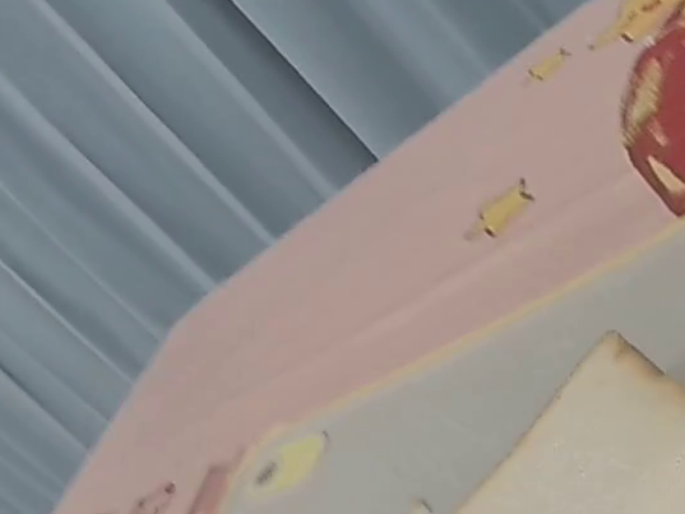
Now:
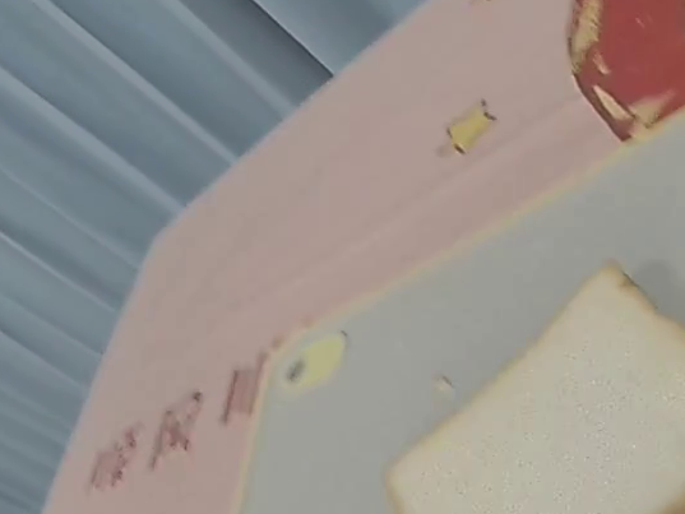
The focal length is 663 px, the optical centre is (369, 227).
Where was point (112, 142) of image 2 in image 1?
[164, 223]
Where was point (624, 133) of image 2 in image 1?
[681, 207]
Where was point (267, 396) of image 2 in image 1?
[232, 499]
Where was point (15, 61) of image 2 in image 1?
[77, 132]
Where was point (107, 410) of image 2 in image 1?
[90, 492]
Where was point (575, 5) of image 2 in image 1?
[634, 77]
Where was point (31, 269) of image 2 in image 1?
[71, 342]
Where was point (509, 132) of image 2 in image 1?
[547, 212]
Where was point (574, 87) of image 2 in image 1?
[626, 161]
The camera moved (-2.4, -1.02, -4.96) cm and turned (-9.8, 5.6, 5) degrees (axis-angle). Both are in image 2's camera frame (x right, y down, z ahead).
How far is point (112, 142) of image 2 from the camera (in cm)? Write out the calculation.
Same point in image 1: (164, 223)
Lens distortion: too large to triangulate
Estimated depth ≈ 125.1 cm
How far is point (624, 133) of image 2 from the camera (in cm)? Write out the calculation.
Same point in image 1: (681, 207)
Lens distortion: too large to triangulate
Estimated depth ≈ 24.5 cm
